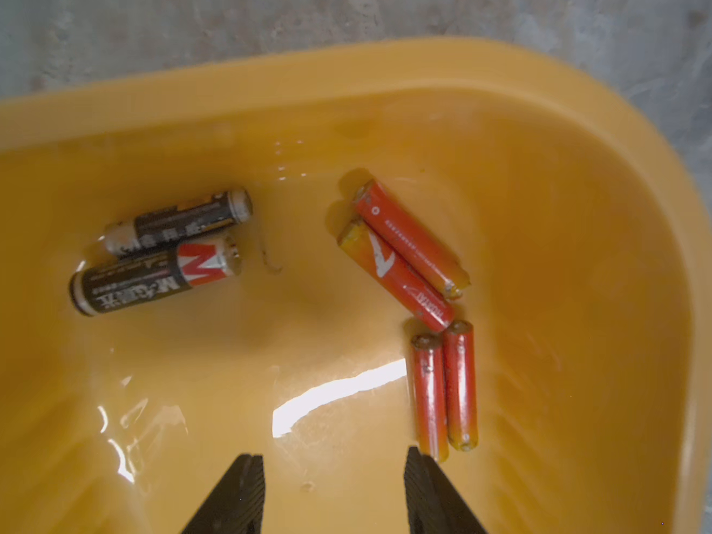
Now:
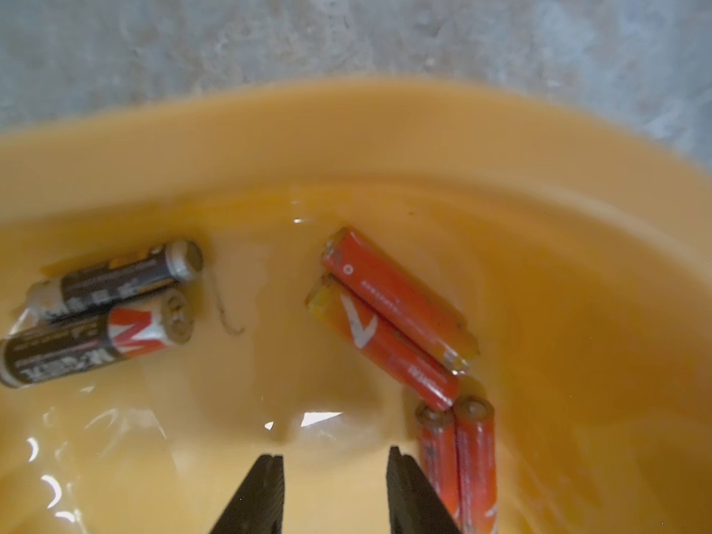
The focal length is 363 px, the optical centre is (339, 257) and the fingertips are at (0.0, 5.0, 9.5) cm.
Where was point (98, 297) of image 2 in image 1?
[167, 234]
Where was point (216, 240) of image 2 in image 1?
[261, 194]
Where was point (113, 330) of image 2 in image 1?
[181, 261]
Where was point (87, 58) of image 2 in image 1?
[163, 35]
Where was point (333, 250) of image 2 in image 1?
[364, 195]
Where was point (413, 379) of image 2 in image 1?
[419, 305]
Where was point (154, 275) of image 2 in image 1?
[217, 216]
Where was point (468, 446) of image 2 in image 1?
[453, 361]
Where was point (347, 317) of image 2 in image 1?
[373, 250]
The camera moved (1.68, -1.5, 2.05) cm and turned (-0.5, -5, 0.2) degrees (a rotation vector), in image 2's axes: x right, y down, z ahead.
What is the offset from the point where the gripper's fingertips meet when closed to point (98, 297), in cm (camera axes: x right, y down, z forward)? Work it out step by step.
Match in image 1: (167, 234)
Lens distortion: small
Without the rotation = (167, 234) rotated by (0.5, 5, -0.2) degrees = (204, 232)
Parallax in x = 204 - 98 = 106 px
Pixels from centre = 204 - 339 = -135 px
Depth = (focal length × move right - pixels from centre × move ahead) / parallax = (363 × 1.68 - (-135) × 2.05) / 106 = (609.84 - (-276.75)) / 106 = 886.59 / 106 = 8.4 cm
Right of the camera = (x - centre x) × depth / focal length = (98 - 339) × 8.4 / 363 = -5.6 cm
Down from the camera = (y - centre y) × depth / focal length = (297 - 257) × 8.4 / 363 = 0.9 cm
Offset = (right, down, depth) - fingertips = (-5.6, 0.9, 8.4) - (0.0, 5.0, 9.5) = (-5.6, -4.1, -1.1) cm
Is that point where the fingertips would close? no
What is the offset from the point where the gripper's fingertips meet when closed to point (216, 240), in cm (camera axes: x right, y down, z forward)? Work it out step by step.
Match in image 1: (261, 194)
Lens distortion: small
Without the rotation = (261, 194) rotated by (0.5, 5, -0.2) degrees = (293, 192)
Parallax in x = 293 - 216 = 77 px
Pixels from centre = 293 - 339 = -46 px
Depth = (focal length × move right - pixels from centre × move ahead) / parallax = (363 × 1.68 - (-46) × 2.05) / 77 = (609.84 - (-94.3)) / 77 = 704.14 / 77 = 9.1 cm
Right of the camera = (x - centre x) × depth / focal length = (216 - 339) × 9.1 / 363 = -3.1 cm
Down from the camera = (y - centre y) × depth / focal length = (240 - 257) × 9.1 / 363 = -0.4 cm
Offset = (right, down, depth) - fingertips = (-3.1, -0.4, 9.1) - (0.0, 5.0, 9.5) = (-3.1, -5.4, -0.4) cm
Is that point where the fingertips would close? no
